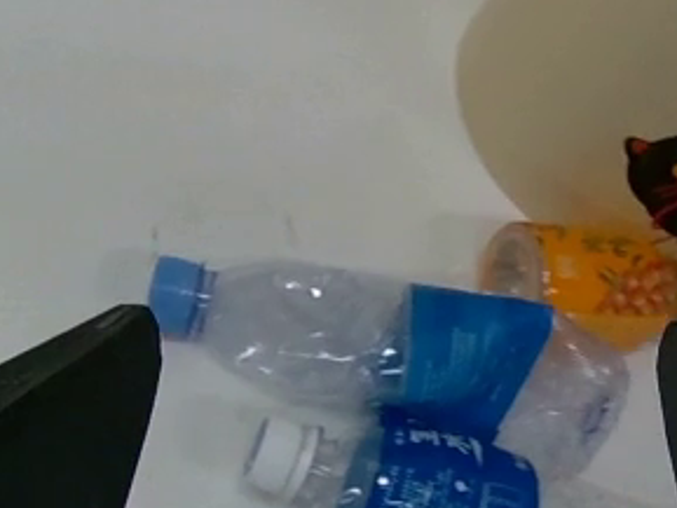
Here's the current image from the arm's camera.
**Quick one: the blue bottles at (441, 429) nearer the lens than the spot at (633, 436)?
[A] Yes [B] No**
A

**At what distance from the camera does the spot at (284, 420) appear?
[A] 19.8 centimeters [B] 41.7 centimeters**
B

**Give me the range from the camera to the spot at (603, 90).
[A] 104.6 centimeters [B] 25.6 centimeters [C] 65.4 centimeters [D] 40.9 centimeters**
D

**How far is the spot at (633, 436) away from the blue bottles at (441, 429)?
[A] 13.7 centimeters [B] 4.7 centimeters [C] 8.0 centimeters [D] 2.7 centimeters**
A

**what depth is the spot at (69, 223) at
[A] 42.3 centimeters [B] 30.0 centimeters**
A

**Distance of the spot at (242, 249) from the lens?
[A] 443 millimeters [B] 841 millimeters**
A

